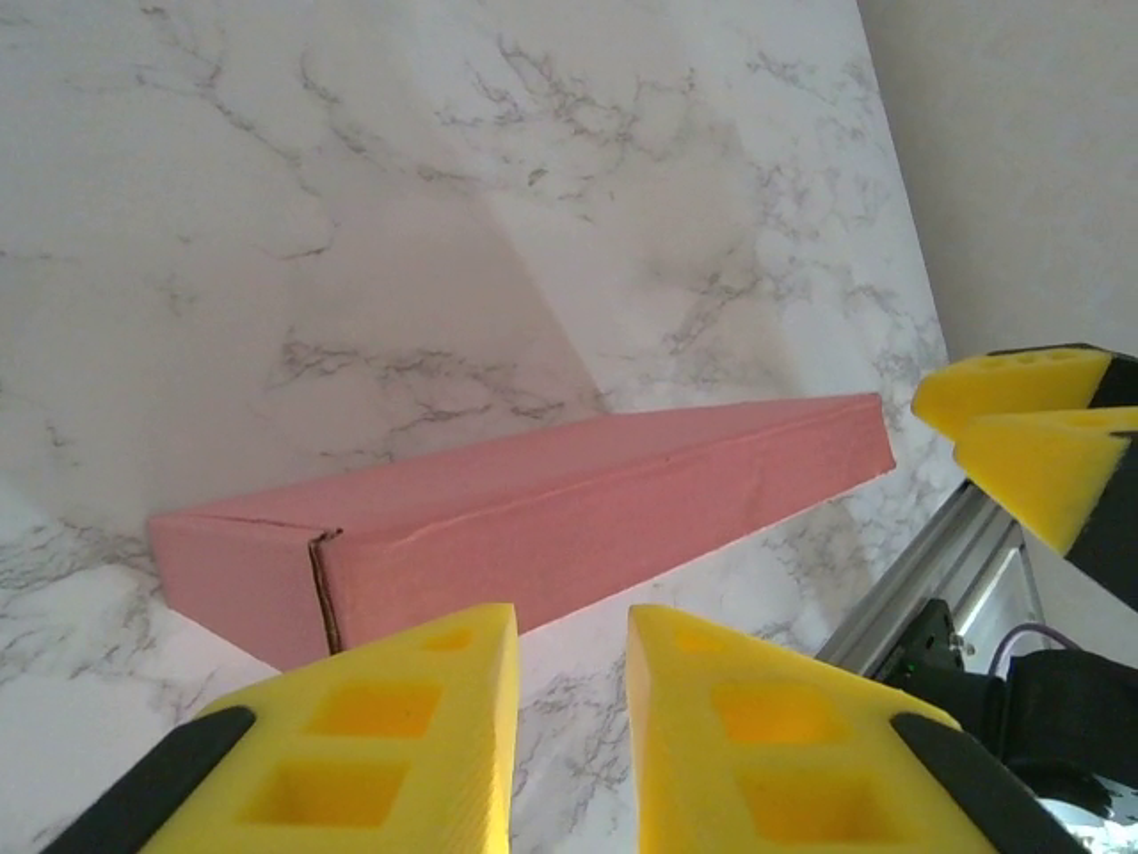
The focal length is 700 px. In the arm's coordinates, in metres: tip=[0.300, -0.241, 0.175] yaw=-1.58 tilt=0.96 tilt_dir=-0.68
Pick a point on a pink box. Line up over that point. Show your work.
Pink box: pixel (546, 520)
Going straight down, the gripper lands at: (226, 584)
Error right in the picture ≈ 0.022 m
Error up in the picture ≈ 0.018 m
Picture right, in the arm's axes = (cos(yaw), sin(yaw)) = (cos(-1.58), sin(-1.58)) = (-0.009, -1.000)
Picture up, in the arm's axes = (-sin(yaw), cos(yaw)) = (1.000, -0.009)
Move = error right · picture right + error up · picture up = 0.022 · (-0.009, -1.000) + 0.018 · (1.000, -0.009) = (0.018, -0.022) m
New position = tip + move = (0.300, -0.241) + (0.018, -0.022) = (0.318, -0.263) m
Length of the move = √(0.018² + (-0.022)²) = 0.028 m
Lined up before moving (within 0.02 m)? 0.028 ≥ 0.02, so no
